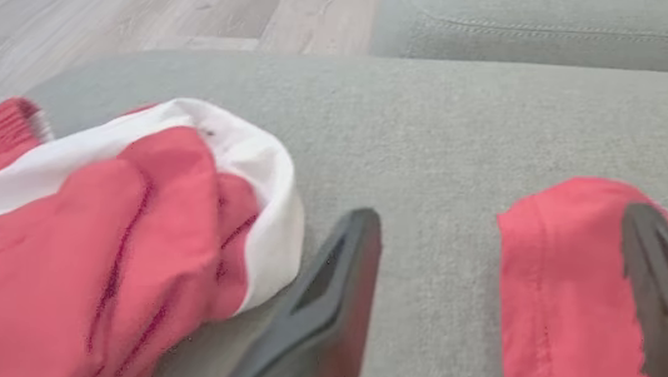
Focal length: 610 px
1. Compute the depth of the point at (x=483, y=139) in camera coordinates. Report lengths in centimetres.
Approximately 32.7 cm
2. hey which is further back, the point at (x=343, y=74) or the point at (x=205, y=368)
The point at (x=343, y=74)
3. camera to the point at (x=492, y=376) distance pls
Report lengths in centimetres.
Approximately 21.2 cm
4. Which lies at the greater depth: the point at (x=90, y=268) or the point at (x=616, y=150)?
The point at (x=616, y=150)
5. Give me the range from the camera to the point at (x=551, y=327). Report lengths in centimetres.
Approximately 20.1 cm
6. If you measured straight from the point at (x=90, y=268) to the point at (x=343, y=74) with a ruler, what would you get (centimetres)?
Approximately 23.9 cm
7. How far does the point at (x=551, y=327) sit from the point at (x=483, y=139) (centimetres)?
Approximately 14.7 cm
